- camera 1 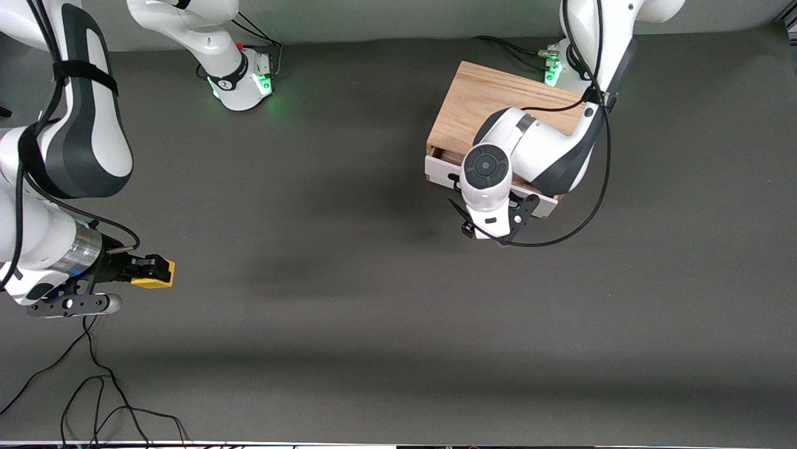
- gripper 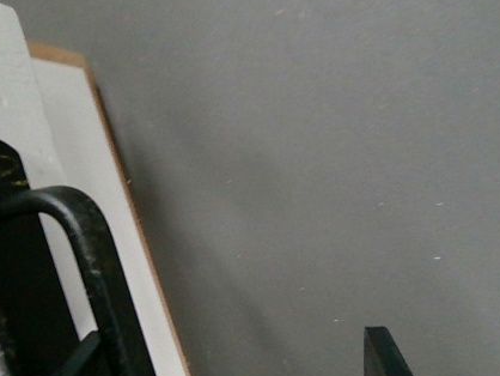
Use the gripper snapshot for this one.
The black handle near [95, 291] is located 6.3 cm from the end effector's fingertips.
